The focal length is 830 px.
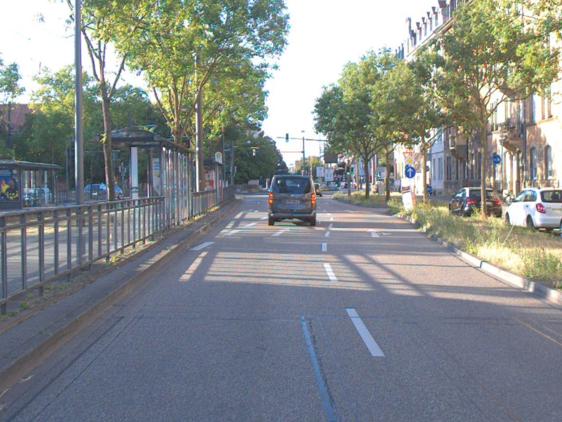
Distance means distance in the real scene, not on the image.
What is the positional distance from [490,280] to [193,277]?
4900mm

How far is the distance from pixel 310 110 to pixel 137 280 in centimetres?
5579

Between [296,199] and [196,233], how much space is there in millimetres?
7561

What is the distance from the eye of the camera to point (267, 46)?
3320 centimetres

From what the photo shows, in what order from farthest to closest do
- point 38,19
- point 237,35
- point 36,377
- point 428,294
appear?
point 237,35, point 38,19, point 428,294, point 36,377

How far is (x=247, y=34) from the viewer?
32.0 metres

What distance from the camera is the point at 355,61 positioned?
2715 inches

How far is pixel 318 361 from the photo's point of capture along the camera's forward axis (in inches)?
291

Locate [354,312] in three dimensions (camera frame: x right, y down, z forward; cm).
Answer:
(90, 117, 1013)

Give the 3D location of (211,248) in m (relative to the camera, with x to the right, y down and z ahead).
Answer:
(-1.61, 0.83, 19.29)

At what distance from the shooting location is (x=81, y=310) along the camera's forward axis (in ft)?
29.0

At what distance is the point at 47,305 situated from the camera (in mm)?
9048

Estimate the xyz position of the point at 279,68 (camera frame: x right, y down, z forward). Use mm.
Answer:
(-78, -5397, 32904)

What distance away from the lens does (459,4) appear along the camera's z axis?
3195cm

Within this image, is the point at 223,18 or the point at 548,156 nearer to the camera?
the point at 223,18

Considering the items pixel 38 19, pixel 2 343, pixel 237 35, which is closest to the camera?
pixel 2 343

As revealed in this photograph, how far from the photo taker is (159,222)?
67.3 feet

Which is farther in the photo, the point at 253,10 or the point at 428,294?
the point at 253,10

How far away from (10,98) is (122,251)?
3239 centimetres

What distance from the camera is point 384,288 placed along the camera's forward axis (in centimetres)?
1248

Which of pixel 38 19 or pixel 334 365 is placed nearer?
pixel 334 365

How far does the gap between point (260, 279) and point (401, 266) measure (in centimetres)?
369

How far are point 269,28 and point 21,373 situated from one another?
25.9m
